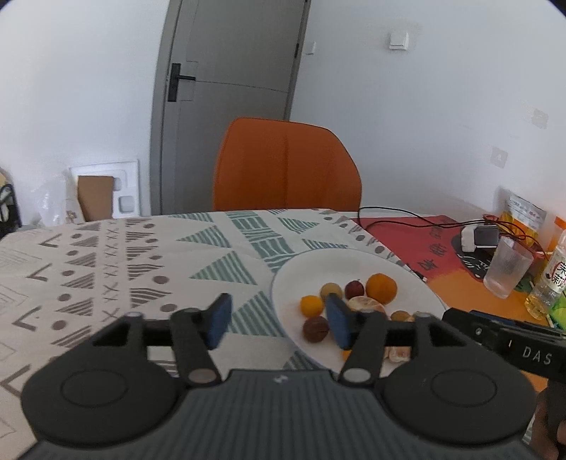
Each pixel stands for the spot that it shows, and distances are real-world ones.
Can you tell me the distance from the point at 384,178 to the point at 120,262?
0.991 metres

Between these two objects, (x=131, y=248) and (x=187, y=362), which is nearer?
(x=187, y=362)

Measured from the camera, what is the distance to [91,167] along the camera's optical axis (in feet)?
3.947

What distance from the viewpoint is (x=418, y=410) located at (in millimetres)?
43

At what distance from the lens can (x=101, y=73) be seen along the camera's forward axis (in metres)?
0.977

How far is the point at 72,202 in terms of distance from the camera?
1.109 m

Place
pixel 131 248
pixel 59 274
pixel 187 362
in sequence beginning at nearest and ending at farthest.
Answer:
pixel 187 362
pixel 59 274
pixel 131 248

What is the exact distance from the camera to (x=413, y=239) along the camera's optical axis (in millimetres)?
519

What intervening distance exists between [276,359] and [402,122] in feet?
3.205

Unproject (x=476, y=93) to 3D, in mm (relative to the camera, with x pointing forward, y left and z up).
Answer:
(566, -623, 454)

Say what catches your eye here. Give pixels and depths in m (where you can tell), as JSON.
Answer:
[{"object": "ribbed glass", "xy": [507, 270]}, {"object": "bottle", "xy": [550, 279]}, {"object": "greenish-brown fruit", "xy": [330, 290]}, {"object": "small red fruit", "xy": [353, 288], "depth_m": 0.295}, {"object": "small orange fruit", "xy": [311, 306], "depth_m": 0.259}, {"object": "orange chair", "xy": [286, 166], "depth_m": 0.763}]

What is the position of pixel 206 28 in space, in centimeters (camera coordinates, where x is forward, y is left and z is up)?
(110.5, 42.4, 118.5)

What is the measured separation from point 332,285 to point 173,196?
4.848 ft

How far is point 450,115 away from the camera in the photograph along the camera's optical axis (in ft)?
2.235

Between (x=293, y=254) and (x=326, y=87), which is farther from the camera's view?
(x=326, y=87)

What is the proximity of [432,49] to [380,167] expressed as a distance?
1.813 ft

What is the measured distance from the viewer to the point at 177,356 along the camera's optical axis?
66 millimetres

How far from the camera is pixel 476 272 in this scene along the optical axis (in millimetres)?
436
